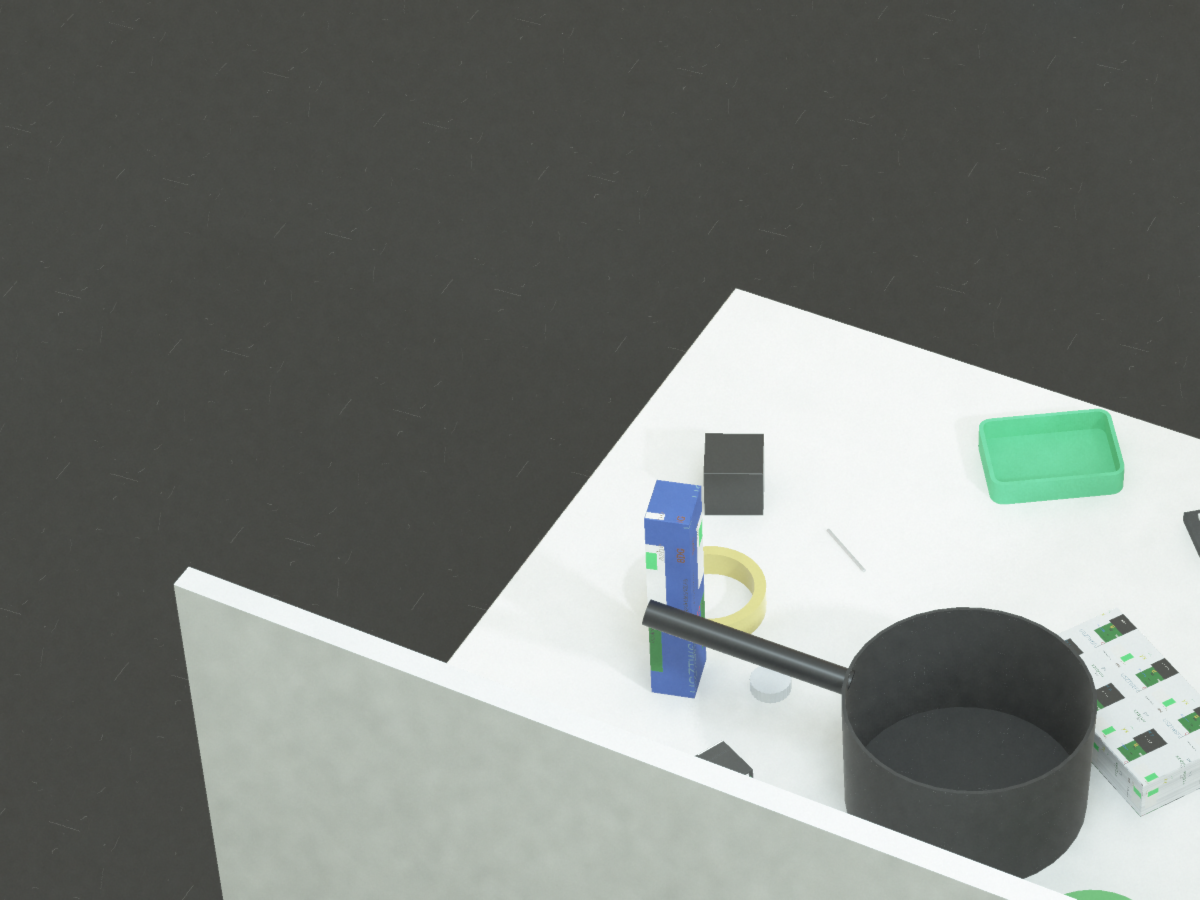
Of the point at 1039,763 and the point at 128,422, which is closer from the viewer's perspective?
the point at 1039,763

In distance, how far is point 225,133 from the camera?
4.964 meters

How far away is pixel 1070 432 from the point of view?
356.7 centimetres

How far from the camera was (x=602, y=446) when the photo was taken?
4.535 meters

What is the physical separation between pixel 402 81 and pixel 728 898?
7.652ft

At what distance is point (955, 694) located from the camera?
3.325 metres

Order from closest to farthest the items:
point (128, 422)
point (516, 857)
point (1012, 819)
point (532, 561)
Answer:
point (516, 857) < point (1012, 819) < point (532, 561) < point (128, 422)

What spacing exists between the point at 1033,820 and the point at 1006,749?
148 mm

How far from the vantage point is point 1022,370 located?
4.599 metres

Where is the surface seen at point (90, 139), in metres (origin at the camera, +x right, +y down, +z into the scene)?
(-0.621, -0.378, 4.965)

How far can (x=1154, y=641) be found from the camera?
338.5cm

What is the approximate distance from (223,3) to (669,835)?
2.520 meters

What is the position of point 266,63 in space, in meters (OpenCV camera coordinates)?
(-0.414, -0.480, 5.061)

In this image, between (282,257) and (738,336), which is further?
(282,257)

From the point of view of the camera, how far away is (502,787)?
9.502 feet

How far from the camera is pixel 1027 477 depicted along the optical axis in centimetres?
352.8

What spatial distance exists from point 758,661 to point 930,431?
1.420 feet

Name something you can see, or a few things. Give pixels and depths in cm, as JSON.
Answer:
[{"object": "tray", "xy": [1051, 456], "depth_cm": 354.6}]
